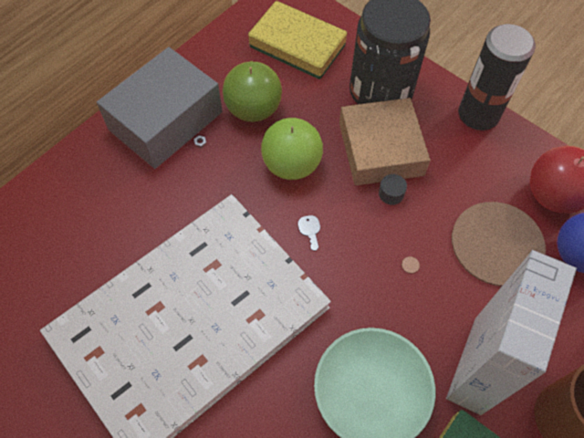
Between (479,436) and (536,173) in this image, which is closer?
(479,436)

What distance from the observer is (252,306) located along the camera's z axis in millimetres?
651

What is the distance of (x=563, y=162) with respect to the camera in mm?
678

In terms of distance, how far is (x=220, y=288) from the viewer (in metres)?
0.660

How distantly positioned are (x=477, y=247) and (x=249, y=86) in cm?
32.0

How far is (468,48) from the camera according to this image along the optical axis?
6.028 ft

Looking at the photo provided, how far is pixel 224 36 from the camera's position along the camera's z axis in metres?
0.850

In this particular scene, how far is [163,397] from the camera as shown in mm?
607

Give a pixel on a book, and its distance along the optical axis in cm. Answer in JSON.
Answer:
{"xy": [184, 324], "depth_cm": 64.1}

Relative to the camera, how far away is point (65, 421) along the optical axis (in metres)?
0.616

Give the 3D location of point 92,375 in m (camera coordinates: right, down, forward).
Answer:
(-0.197, 0.155, 0.617)

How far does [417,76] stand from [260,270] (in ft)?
0.995

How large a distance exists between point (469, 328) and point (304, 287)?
0.181m

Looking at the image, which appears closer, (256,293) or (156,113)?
(256,293)

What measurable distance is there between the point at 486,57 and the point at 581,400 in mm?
371

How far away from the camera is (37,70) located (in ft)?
2.771

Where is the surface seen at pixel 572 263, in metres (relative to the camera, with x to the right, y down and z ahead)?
(0.298, 0.047, 0.664)

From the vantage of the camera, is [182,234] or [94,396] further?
[182,234]

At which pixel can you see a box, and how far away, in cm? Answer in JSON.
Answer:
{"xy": [513, 334], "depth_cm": 47.8}
